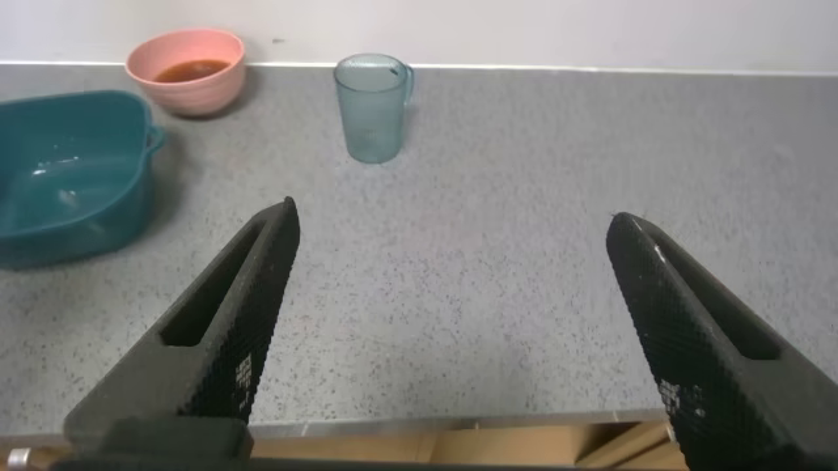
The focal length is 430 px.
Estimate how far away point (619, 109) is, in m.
0.648
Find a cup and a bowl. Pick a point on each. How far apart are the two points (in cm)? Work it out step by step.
Cup: pixel (373, 79), depth ~ 52.2 cm
Bowl: pixel (80, 139), depth ~ 50.3 cm
Gap in the image plane ~ 35.8 cm
Depth gap = 52.2 - 50.3 = 1.9 cm
Straight-line distance = sqrt(gap in the image plane**2 + depth gap**2) = sqrt(35.8**2 + 1.9**2) = 35.9 cm
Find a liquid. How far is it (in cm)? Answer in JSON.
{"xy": [178, 71], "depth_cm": 60.4}
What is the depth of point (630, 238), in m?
0.110
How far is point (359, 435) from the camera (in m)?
0.350
